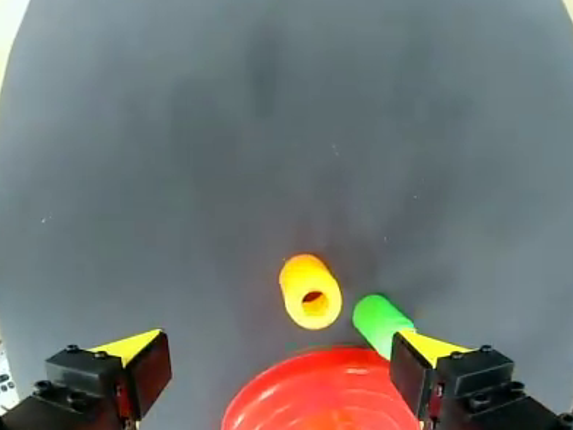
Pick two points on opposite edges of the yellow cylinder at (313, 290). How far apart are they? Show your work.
Real size ≈ 2.7 cm
Edge pixels: (284, 298), (338, 284)
Size in pixels = √((338 - 284)² + (298 - 284)²) = 56 px
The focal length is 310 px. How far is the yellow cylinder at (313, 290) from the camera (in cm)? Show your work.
Distance from the camera = focal length × real size / size in pixels = 310 × 2.7 / 56 = 14.9 cm
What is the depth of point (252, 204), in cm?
19.4
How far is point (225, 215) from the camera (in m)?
0.194
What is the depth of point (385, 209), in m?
0.199
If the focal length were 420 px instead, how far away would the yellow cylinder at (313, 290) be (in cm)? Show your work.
Distance from the camera = focal length × real size / size in pixels = 420 × 2.7 / 56 = 20.2 cm
